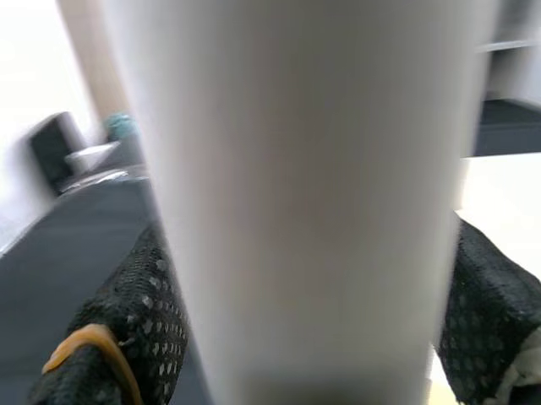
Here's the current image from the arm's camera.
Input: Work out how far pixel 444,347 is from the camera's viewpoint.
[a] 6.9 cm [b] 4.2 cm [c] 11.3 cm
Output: a
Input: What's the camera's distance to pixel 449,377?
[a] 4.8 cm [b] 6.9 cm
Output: b
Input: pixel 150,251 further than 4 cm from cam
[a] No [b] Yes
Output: b
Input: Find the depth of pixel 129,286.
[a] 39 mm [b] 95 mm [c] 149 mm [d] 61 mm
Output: d
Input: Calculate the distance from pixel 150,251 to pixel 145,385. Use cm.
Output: 2.4 cm.
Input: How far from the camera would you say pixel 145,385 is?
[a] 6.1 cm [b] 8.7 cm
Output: a
